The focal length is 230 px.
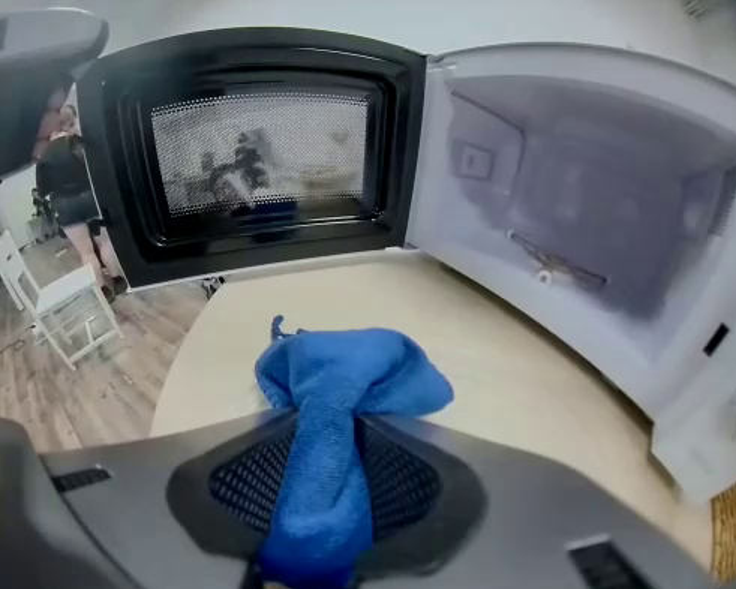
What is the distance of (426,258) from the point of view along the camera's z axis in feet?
1.053

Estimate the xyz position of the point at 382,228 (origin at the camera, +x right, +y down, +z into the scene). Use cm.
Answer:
(2.0, -8.2, 28.0)

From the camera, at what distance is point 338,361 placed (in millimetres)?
104

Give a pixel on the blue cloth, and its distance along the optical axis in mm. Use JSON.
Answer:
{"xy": [354, 372], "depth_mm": 102}

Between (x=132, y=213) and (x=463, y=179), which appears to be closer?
(x=132, y=213)

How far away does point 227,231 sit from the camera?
20.4cm

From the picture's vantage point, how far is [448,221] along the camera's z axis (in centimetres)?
30.8

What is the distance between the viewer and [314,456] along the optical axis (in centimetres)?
8.9

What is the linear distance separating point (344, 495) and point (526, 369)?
0.169 metres

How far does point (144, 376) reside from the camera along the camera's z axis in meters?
0.830

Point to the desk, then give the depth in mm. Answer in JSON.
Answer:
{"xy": [519, 381], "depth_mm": 159}

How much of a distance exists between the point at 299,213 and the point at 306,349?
17.9cm

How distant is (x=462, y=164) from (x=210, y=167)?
0.334 m

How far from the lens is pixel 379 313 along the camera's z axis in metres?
0.210

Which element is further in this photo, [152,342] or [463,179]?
[152,342]

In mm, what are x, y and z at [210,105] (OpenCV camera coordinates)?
(-134, -175, 138)

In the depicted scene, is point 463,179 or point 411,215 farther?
point 463,179

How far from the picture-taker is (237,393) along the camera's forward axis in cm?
12.2

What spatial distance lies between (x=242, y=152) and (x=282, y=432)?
0.236m
